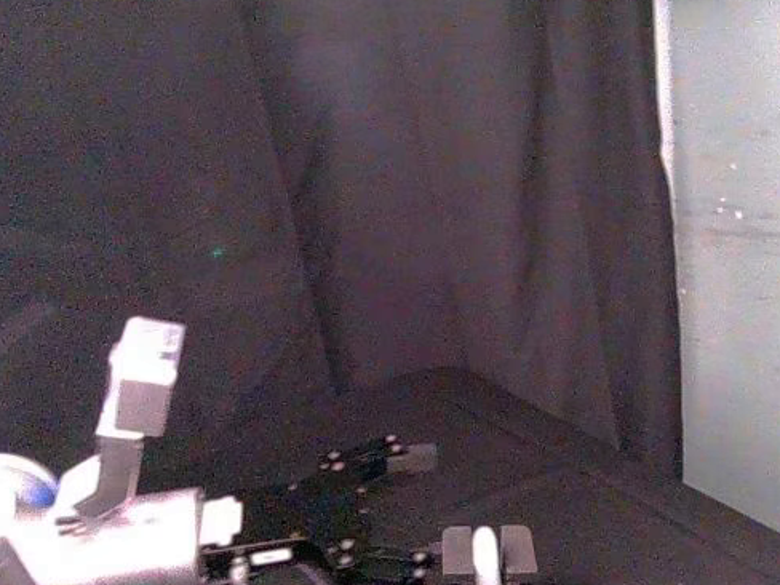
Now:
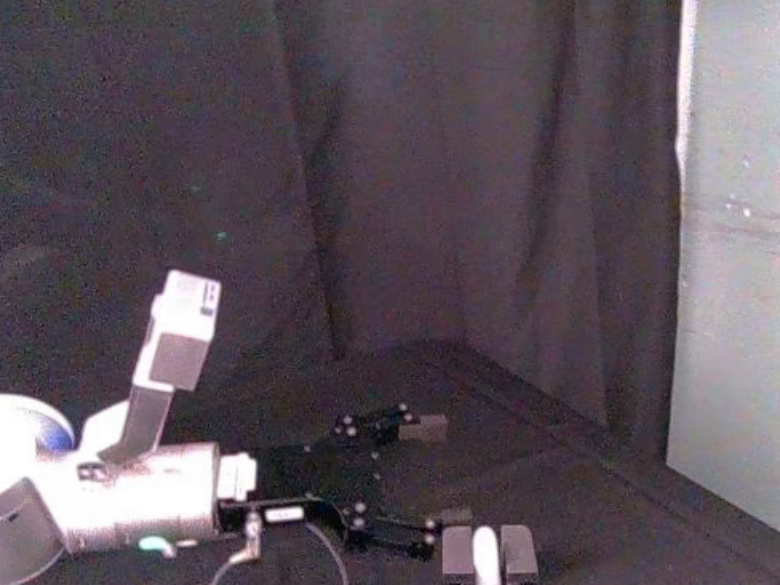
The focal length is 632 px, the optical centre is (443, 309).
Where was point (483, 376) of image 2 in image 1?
[485, 400]
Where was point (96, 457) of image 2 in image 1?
[73, 511]
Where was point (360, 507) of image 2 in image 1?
[346, 544]
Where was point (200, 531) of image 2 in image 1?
[185, 580]
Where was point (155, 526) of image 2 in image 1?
[138, 578]
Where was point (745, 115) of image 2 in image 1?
[727, 118]
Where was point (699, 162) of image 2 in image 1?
[686, 168]
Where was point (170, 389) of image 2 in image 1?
[138, 436]
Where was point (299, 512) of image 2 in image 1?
[286, 553]
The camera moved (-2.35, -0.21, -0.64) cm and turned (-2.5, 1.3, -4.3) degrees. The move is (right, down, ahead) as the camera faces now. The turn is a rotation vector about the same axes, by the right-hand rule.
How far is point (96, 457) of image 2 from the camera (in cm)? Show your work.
In image 1: (73, 511)
Lens distortion: small
With the camera's turn undone = (73, 511) rotated by (2.5, -1.3, 4.3) degrees = (45, 455)
Shift in x = 45 - 96 = -51 px
Pixels from centre = 45 - 443 = -398 px
Depth = (focal length × move right - pixels from centre × move ahead) / shift = (632 × (-2.35) - (-398) × (-0.64)) / (-51) = (-1485.2 - 254.72) / (-51) = -1739.92 / (-51) = 34.1 cm
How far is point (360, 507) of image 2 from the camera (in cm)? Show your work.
In image 1: (346, 544)
Lens distortion: small
With the camera's turn undone = (346, 544) rotated by (2.5, -1.3, 4.3) degrees = (317, 506)
Shift in x = 317 - 360 = -43 px
Pixels from centre = 317 - 443 = -126 px
Depth = (focal length × move right - pixels from centre × move ahead) / shift = (632 × (-2.35) - (-126) × (-0.64)) / (-43) = (-1485.2 - 80.64) / (-43) = -1565.84 / (-43) = 36.4 cm
